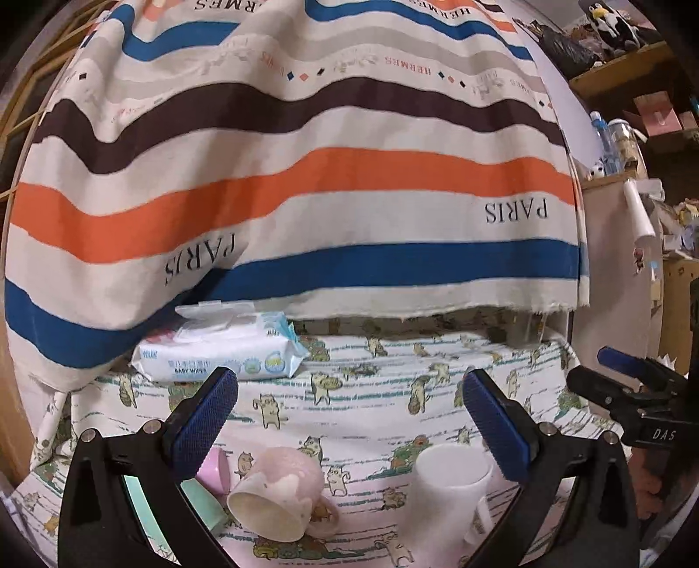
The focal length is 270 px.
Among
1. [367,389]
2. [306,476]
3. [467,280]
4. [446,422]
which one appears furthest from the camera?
[467,280]

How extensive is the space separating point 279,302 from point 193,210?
179 millimetres

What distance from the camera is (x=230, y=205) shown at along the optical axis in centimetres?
31.4

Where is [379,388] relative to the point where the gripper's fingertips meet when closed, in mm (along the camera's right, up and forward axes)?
(41, -89, 198)

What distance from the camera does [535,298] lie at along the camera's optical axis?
13.76 inches

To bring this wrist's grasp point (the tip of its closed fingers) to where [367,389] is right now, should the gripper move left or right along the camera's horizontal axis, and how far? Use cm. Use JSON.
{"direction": "right", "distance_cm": 2.5}

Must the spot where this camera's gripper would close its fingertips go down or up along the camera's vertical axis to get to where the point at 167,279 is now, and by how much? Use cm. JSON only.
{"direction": "up", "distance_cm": 4.8}

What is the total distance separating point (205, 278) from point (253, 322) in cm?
10.0

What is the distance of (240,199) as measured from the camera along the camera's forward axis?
1.071 feet

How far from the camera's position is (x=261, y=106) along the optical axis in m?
0.293

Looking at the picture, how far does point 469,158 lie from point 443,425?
16.97 inches

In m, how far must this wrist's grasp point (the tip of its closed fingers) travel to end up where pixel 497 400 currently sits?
0.074

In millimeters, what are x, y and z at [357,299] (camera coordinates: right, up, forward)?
(14, -11, 393)

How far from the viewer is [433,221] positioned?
37.4cm

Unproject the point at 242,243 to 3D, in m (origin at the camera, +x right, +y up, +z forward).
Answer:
(-0.147, 0.068, 0.352)

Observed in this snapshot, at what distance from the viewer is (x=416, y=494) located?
18.0 centimetres

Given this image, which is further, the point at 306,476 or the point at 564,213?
the point at 564,213

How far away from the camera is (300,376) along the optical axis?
0.319 m

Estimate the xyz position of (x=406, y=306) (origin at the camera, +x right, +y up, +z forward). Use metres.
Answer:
(0.085, -0.021, 0.387)

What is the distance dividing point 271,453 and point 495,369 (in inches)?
13.88

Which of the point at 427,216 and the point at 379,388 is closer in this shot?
the point at 379,388

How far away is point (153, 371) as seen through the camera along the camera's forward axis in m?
0.242

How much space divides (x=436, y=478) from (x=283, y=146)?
1.457 ft

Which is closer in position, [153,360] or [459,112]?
[153,360]

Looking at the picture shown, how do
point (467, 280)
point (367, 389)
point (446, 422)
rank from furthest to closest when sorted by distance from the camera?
point (467, 280) → point (446, 422) → point (367, 389)

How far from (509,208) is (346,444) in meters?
0.448

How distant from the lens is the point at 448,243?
0.383 metres
